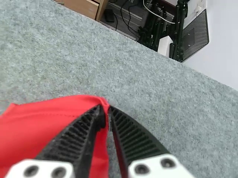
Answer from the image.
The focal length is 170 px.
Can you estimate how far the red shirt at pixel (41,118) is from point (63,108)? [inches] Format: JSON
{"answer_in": 0.8}

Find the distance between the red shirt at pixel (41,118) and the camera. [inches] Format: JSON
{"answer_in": 5.7}

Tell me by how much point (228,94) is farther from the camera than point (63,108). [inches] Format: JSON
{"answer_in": 4.4}

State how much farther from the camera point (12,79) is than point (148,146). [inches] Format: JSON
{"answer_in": 3.2}

